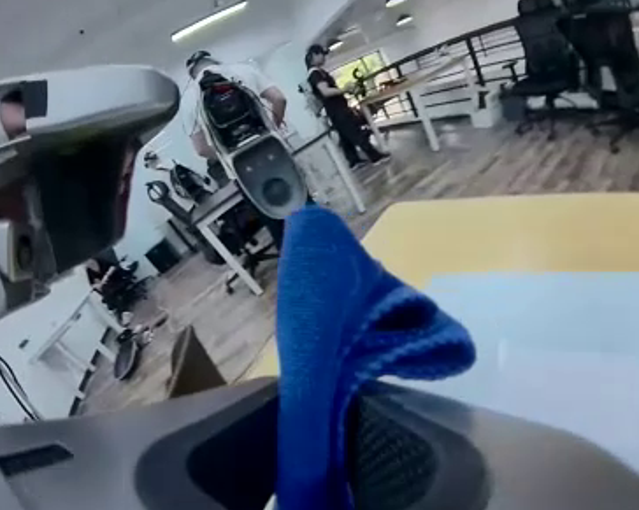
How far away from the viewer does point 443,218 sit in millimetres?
408

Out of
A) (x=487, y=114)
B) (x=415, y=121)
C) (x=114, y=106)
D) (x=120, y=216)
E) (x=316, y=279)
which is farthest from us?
(x=415, y=121)

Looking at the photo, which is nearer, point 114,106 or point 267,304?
point 114,106

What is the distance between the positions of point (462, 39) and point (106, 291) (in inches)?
226.00

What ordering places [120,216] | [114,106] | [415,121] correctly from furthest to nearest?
[415,121]
[120,216]
[114,106]

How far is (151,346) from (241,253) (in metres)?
1.376

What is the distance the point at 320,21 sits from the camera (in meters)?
3.577

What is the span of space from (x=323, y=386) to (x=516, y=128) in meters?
2.949

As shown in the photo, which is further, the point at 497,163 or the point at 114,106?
the point at 497,163

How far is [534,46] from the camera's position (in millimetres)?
1517

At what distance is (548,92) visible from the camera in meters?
1.413

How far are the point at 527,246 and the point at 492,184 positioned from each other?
1.705 m

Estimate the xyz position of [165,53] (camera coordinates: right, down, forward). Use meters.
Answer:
(-2.643, -3.428, 3.476)

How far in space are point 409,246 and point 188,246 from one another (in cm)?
467.1

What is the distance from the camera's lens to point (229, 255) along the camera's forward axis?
1.866 meters

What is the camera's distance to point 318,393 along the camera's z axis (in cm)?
8.1

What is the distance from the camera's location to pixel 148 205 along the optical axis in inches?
161.69

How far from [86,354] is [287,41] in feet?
19.968

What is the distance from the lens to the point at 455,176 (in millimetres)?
1949

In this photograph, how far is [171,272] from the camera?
4.017 meters

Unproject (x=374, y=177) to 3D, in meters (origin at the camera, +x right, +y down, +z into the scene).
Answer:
(0.607, -0.847, 2.799)

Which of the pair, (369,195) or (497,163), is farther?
(369,195)

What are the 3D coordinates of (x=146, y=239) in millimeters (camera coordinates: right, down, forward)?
(-3077, -265, 4238)
